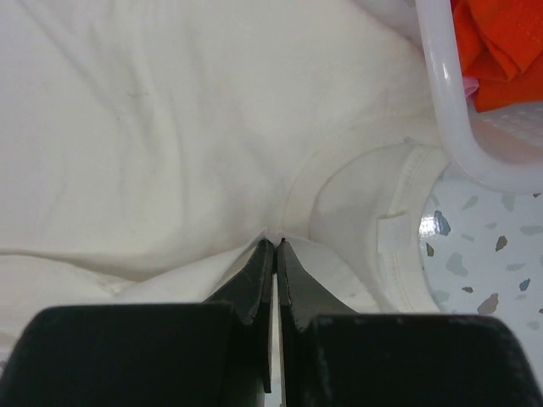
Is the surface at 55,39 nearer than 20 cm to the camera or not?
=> Nope.
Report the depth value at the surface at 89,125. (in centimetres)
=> 28.7 cm.
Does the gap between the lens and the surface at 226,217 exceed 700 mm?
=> Nope.
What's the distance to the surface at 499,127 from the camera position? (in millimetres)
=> 204 mm.
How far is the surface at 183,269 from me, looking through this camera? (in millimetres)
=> 300 mm.
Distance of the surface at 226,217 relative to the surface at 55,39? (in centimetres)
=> 20.5 cm.
